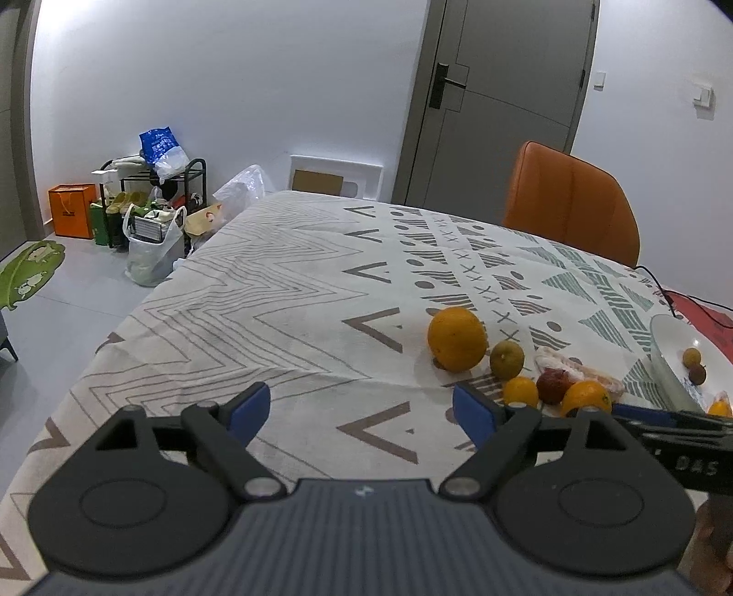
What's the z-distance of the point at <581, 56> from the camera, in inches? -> 43.4in
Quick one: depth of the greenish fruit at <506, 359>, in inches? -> 8.4in
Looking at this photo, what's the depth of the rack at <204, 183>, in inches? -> 60.9in
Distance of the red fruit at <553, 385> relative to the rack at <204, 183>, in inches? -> 70.3in
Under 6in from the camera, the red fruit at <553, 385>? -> no
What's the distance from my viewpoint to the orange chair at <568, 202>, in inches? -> 28.1in
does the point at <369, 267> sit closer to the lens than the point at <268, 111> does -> yes
